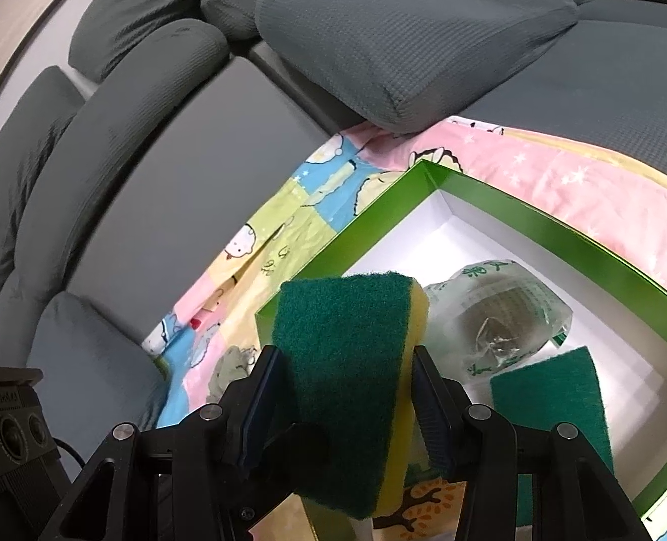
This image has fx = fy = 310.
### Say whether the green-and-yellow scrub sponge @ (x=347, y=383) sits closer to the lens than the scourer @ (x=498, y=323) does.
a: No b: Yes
b

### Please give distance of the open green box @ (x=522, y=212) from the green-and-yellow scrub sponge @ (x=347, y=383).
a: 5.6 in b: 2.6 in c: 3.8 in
a

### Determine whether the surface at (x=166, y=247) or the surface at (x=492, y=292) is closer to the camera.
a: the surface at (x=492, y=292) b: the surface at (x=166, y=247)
a

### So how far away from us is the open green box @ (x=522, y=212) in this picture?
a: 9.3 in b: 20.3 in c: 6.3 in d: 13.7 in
c

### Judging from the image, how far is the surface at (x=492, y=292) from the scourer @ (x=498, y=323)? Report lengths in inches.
0.7 in

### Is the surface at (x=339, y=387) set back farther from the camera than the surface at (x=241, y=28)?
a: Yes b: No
b

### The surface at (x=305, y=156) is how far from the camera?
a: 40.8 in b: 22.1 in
b

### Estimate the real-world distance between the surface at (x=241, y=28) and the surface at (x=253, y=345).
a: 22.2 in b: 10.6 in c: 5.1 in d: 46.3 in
a

